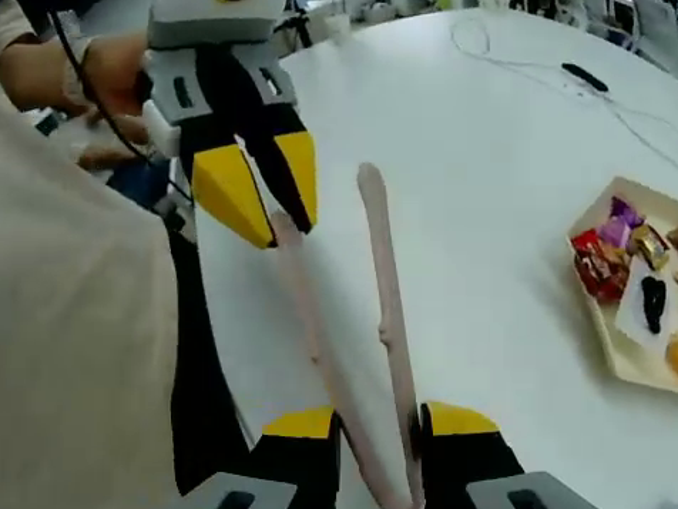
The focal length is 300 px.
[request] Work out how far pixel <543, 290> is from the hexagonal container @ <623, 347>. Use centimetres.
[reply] 8.1 cm
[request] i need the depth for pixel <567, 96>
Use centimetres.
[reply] 32.4 cm
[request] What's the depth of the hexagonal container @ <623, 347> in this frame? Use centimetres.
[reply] 13.2 cm
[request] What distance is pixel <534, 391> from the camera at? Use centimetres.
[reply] 15.5 cm
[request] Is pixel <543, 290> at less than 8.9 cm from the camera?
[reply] No
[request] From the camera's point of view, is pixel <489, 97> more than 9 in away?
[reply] Yes
